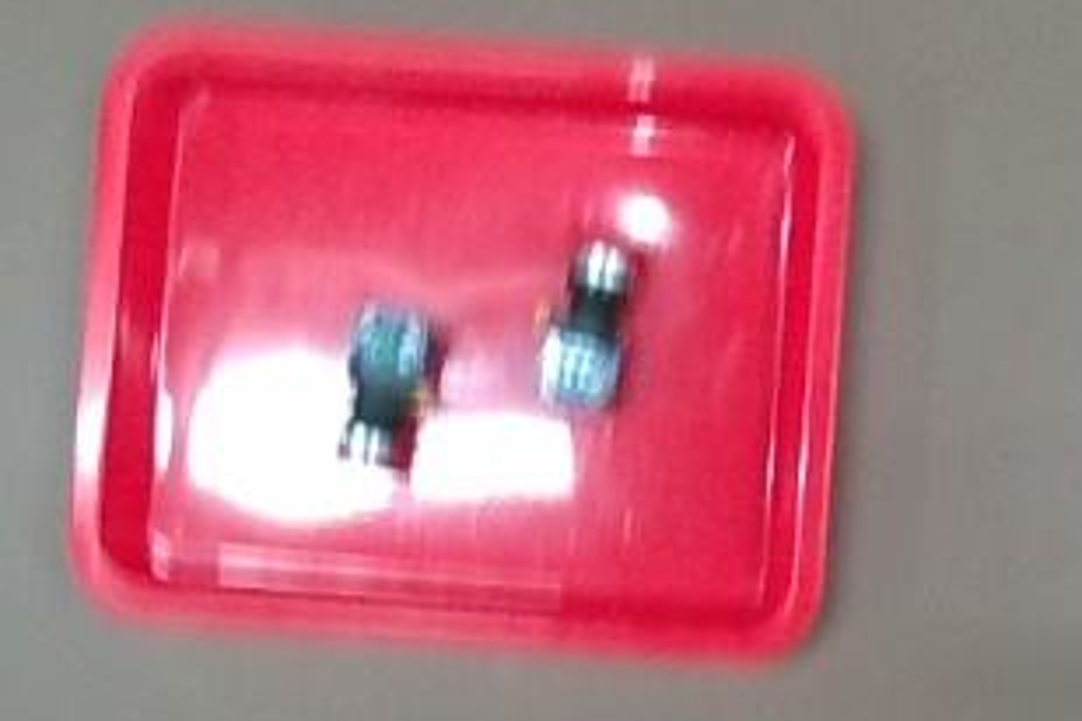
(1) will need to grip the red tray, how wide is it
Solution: Something like 13.1 inches.
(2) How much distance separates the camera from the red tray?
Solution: Estimated at 24.6 inches.
